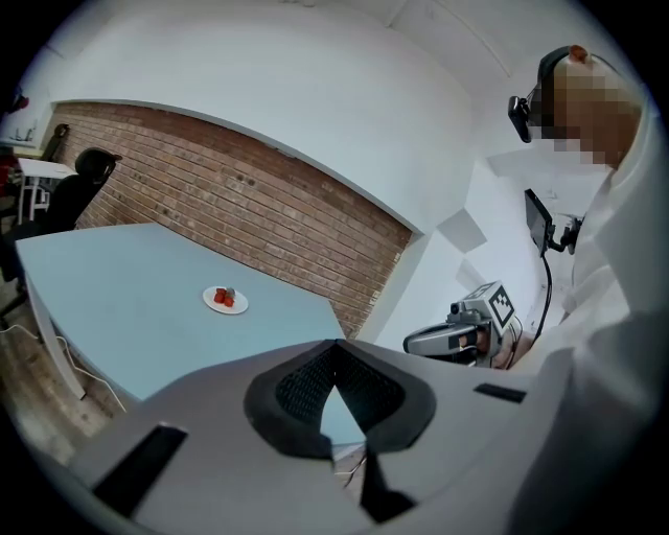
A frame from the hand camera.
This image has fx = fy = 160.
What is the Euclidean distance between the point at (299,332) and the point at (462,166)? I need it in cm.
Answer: 135.9 centimeters.
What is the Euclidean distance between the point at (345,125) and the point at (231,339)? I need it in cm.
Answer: 103.0 centimeters.
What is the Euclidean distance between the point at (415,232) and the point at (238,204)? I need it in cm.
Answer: 109.5 centimeters.
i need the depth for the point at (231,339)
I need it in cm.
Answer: 34.9 centimeters.
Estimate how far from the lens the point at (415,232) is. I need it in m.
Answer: 0.976 meters.
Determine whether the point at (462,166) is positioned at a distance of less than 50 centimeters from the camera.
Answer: No.
